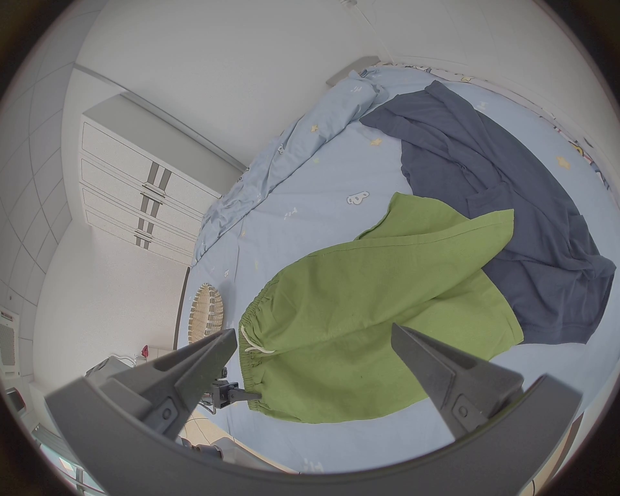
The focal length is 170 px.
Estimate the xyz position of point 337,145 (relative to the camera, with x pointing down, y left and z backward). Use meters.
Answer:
(-0.345, -0.095, -0.504)

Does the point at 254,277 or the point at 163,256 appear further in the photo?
the point at 163,256

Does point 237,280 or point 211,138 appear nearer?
point 237,280

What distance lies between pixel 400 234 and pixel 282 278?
0.26 metres

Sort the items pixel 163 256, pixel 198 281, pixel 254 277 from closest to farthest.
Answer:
pixel 254 277, pixel 198 281, pixel 163 256

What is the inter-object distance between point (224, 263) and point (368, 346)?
710 mm

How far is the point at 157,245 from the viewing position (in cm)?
168.1

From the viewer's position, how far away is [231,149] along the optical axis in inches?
56.58

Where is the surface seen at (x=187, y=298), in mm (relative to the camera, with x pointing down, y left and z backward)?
(361, 885, -1027)

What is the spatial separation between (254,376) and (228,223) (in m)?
0.77

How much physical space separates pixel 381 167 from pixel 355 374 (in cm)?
41.9

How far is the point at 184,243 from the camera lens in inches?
68.61

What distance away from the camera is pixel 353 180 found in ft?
1.30

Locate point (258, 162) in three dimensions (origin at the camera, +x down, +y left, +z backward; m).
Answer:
(-0.446, 0.260, -0.787)

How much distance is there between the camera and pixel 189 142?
1183 mm

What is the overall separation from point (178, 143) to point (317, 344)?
1788mm

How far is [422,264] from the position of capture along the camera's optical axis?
0.20m

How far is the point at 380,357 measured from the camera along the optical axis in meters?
0.21

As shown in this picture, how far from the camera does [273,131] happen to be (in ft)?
4.46

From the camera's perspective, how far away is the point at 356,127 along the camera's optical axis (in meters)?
0.47

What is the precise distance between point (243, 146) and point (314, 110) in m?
1.17

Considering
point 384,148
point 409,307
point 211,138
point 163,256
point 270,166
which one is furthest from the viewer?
point 163,256

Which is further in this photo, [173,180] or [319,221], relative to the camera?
[173,180]
